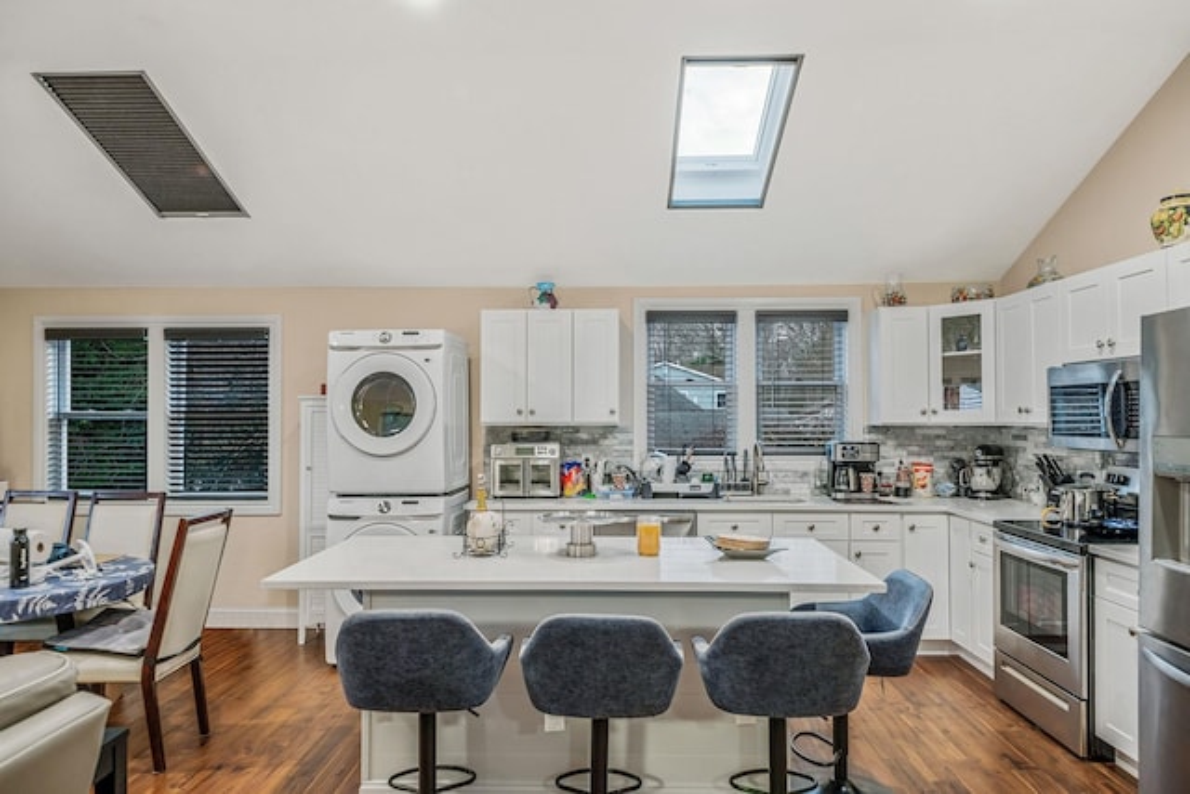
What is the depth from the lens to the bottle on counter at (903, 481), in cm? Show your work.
Edges: (903, 461), (900, 497)
Actual size across the view ≈ 24.3 cm
Size in pixels = sqrt((903 - 900)^2 + (497 - 461)^2) = 36 px
Focal length ≈ 740 px
Distance from the camera = focal length * actual size / size in pixels = 740 * 24.3 / 36 = 499.5 cm
